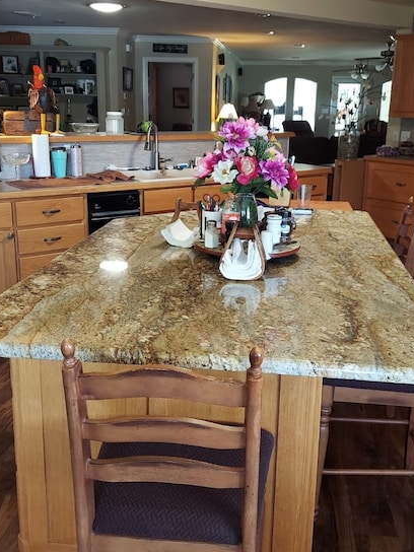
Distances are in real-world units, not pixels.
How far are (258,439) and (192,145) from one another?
14.1 ft

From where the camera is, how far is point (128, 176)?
176 inches

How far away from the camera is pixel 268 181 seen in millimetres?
2114

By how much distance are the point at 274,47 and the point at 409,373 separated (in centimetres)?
1162

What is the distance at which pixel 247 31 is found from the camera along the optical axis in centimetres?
921

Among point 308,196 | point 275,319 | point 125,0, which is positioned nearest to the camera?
point 275,319

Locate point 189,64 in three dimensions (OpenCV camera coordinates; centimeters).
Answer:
(-33, -397, 1084)

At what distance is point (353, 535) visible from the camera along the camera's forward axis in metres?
2.02

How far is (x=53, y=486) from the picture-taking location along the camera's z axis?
175 centimetres

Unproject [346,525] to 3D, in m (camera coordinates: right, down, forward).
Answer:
(0.50, 0.88, 2.07)

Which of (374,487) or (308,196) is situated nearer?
(374,487)

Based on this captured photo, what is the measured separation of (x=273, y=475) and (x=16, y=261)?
2.64 meters

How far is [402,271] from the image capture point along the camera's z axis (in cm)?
214

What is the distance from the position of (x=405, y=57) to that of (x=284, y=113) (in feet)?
32.4

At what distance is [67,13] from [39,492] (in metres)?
7.17

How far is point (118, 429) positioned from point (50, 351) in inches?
15.4

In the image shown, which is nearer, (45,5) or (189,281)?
(189,281)

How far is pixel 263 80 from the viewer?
1554 centimetres

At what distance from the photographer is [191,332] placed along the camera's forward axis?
1.54 m

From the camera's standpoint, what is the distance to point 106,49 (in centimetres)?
913

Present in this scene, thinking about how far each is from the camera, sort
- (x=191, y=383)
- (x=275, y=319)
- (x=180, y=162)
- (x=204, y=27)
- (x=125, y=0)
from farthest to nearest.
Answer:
1. (x=204, y=27)
2. (x=125, y=0)
3. (x=180, y=162)
4. (x=275, y=319)
5. (x=191, y=383)

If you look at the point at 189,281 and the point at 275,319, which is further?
the point at 189,281

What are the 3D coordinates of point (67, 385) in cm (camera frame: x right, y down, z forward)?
(-26, 20, 111)
